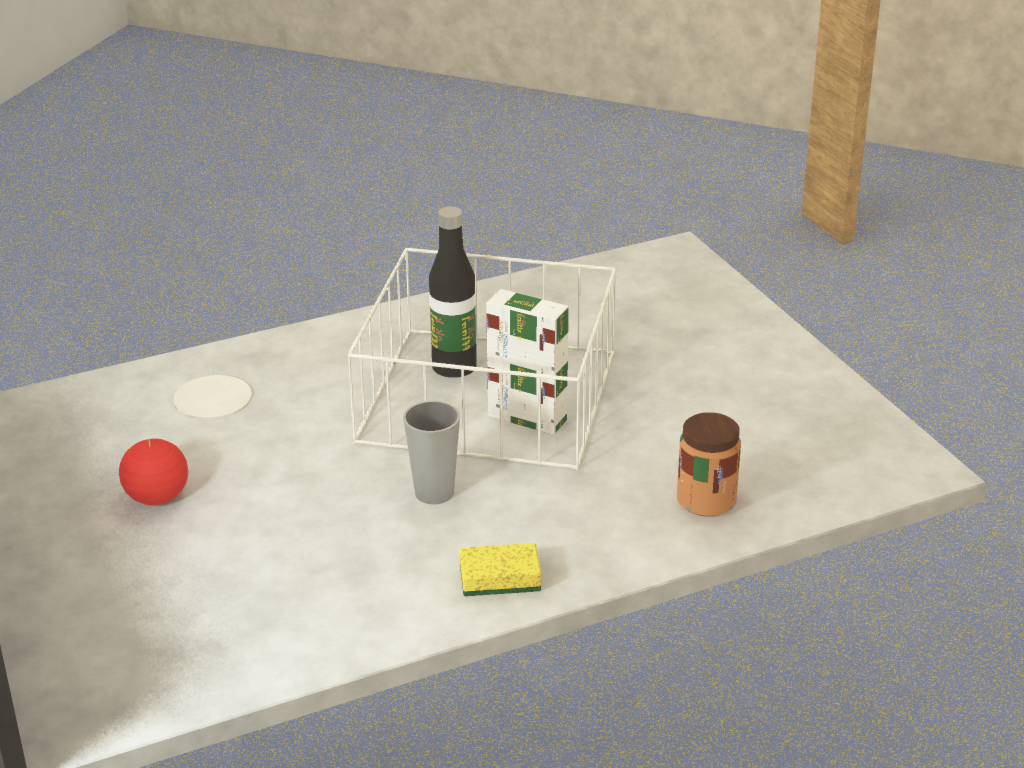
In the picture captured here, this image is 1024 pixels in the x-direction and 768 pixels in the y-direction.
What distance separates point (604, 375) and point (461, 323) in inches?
8.00

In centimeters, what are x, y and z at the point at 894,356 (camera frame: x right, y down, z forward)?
(87.1, -6.3, 401.1)

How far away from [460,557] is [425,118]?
3.295m

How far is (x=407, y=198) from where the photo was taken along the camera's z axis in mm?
4692

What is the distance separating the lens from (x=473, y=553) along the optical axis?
1.982 meters

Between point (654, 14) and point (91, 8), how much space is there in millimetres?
1816

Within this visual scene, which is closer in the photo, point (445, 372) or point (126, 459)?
point (126, 459)

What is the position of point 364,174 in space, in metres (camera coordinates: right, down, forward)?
(-0.403, -0.573, 4.815)

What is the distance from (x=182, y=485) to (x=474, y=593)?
0.390 meters

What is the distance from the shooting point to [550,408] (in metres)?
2.206

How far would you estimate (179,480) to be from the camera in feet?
6.826

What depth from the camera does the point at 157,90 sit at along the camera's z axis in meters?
5.305

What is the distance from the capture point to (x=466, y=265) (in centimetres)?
227.0

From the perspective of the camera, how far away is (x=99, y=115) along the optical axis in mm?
5154

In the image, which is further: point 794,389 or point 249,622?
point 794,389

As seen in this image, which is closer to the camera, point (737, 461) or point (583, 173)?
point (737, 461)

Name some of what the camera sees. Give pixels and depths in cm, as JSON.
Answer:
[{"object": "bottle", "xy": [452, 299], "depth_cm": 227.5}, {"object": "coaster", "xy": [212, 397], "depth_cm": 229.6}]

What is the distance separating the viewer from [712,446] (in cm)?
202.2
